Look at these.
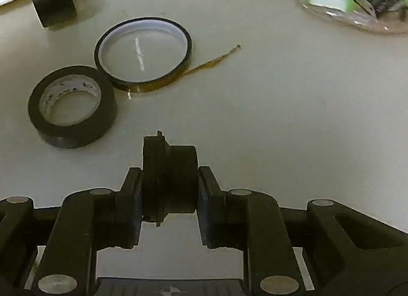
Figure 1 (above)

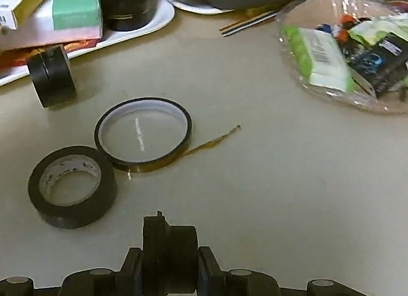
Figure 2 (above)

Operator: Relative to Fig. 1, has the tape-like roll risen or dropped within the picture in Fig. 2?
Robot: Dropped.
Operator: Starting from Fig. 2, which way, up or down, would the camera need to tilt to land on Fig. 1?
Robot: Down.
